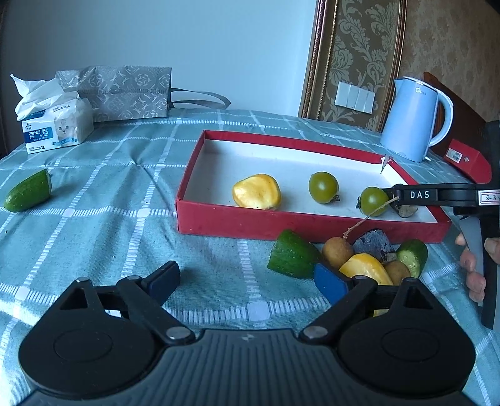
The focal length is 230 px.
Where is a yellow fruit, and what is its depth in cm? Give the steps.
Location: (259, 190)
Edges: (232, 191), (280, 191)
Size in pixels = 280 - 232 = 48 px
Actual size ≈ 4.6 cm
Distance = focal length * actual size / size in pixels = 230 * 4.6 / 48 = 22.0 cm
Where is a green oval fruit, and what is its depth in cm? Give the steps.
Location: (323, 186)
Edges: (323, 171), (323, 203)
Size in pixels = 203 - 171 = 32 px
Actual size ≈ 3.5 cm
Distance = focal length * actual size / size in pixels = 230 * 3.5 / 32 = 25.2 cm
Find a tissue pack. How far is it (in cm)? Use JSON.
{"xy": [65, 124], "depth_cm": 29.5}
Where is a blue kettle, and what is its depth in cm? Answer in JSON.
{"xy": [408, 129], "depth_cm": 51.0}
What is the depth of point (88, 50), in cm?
51.9
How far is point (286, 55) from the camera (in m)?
0.669
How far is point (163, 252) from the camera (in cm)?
17.4
